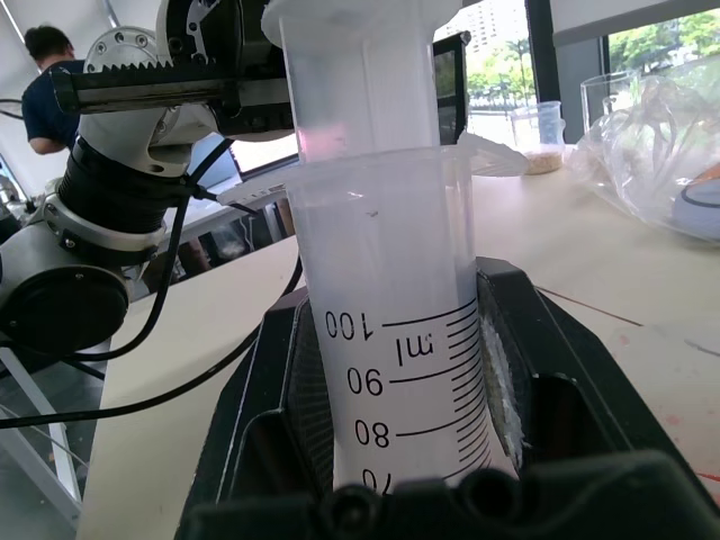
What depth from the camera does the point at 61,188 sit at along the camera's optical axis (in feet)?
0.795

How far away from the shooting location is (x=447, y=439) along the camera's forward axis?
8.0 cm

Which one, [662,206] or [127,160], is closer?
[127,160]

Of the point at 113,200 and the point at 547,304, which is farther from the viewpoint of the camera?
the point at 113,200

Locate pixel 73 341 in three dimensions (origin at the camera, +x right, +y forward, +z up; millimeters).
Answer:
(-170, 267, -44)

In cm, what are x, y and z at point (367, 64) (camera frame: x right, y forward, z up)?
(0.2, 7.4, 3.4)

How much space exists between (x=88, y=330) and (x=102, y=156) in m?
0.109

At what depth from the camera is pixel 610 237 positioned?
0.444 metres

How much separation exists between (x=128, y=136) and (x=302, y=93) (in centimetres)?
17.9

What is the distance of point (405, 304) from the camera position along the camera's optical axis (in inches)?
2.89

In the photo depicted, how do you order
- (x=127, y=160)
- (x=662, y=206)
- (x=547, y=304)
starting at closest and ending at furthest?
(x=547, y=304) < (x=127, y=160) < (x=662, y=206)

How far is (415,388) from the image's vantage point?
0.076 m

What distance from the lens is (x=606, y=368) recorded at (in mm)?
64

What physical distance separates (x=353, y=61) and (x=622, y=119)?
0.475m

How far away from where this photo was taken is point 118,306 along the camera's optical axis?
27.0cm

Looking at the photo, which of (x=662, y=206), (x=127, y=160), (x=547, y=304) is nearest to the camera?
(x=547, y=304)

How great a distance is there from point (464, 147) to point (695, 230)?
1.222 feet

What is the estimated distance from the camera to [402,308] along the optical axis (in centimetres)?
7.3

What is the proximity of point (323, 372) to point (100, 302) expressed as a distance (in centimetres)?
23.1

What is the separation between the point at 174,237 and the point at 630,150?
42.1 cm

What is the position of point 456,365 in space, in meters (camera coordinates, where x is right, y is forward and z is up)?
(0.018, 0.078, -0.017)

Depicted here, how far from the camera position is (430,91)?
7.7 cm
